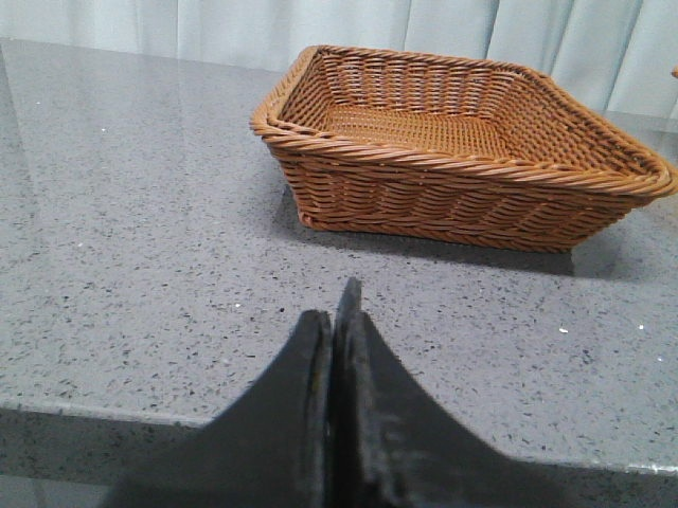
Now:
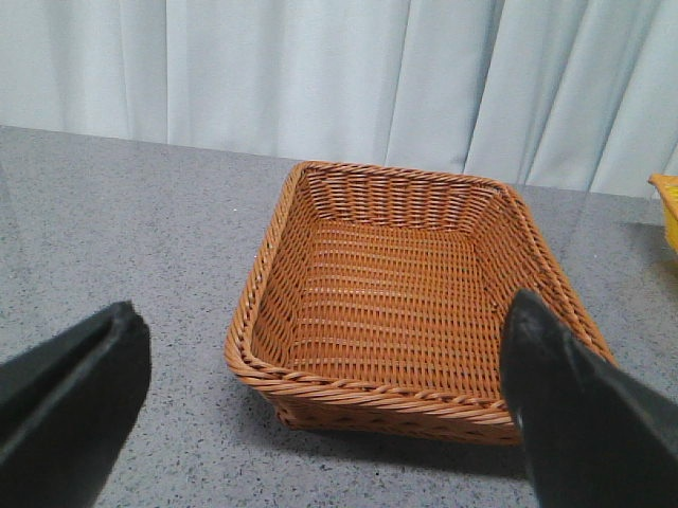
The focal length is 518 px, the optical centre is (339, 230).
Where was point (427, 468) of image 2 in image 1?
[460, 262]
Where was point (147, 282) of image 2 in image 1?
[161, 136]
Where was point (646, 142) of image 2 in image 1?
[664, 56]
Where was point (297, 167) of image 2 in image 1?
[312, 48]
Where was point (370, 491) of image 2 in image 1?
[402, 273]
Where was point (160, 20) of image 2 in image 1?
out of view
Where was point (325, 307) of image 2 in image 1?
hidden
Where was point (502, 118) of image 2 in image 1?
[519, 28]
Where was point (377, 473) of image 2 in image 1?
[408, 262]
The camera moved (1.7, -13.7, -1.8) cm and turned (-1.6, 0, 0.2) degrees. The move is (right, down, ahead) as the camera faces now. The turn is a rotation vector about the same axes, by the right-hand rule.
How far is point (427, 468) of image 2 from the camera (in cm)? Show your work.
In image 1: (460, 262)
Lens distortion: small
Corrected for the turn = (460, 262) rotated by (1.6, 0, -0.2) degrees = (460, 247)
Parallax in y = 247 - 468 = -221 px
Pixels from centre = 247 - 230 = 17 px
Depth = (focal length × move down - pixels from centre × move ahead) / parallax = (518 × (-13.7) - 17 × (-1.8)) / (-221) = (-7096.6 - (-30.6)) / (-221) = -7066 / (-221) = 32.0 cm
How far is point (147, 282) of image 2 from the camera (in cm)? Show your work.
In image 1: (161, 136)
Lens distortion: small
Corrected for the turn = (161, 136) rotated by (1.6, 0, -0.2) degrees = (160, 122)
Parallax in y = 122 - 282 = -160 px
Pixels from centre = 122 - 230 = -108 px
Depth = (focal length × move down - pixels from centre × move ahead) / parallax = (518 × (-13.7) - (-108) × (-1.8)) / (-160) = (-7096.6 - 194.4) / (-160) = -7291 / (-160) = 45.6 cm
